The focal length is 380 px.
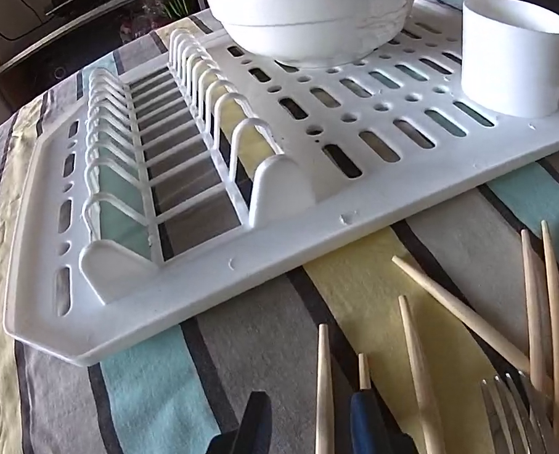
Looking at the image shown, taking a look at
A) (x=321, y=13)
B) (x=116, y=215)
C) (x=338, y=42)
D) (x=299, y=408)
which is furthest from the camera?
(x=338, y=42)

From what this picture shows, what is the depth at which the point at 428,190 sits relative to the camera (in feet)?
0.53

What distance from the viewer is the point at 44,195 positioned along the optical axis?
23.6cm

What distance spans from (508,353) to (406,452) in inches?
2.80

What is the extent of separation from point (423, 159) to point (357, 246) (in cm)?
5.9

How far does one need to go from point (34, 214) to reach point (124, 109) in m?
0.11

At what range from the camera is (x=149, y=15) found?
3.302 ft

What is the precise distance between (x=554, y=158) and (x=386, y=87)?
0.378 feet

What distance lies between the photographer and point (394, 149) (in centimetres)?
19.1

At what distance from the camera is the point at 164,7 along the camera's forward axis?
3.274 ft

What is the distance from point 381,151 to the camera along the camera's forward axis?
192 mm

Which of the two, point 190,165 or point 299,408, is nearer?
point 299,408

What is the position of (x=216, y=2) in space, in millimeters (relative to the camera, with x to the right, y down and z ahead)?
(-44, -153, 220)

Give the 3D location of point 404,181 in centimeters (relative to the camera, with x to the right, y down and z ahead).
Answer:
(5.7, -2.3, 17.0)

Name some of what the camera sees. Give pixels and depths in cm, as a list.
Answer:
- chopsticks [475,325]: 12.8 cm
- fork [524,436]: 9.1 cm
- drying rack [376,202]: 16.3 cm

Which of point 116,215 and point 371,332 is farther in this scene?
point 116,215

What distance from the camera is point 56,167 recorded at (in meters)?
0.26

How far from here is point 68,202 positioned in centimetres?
22.4
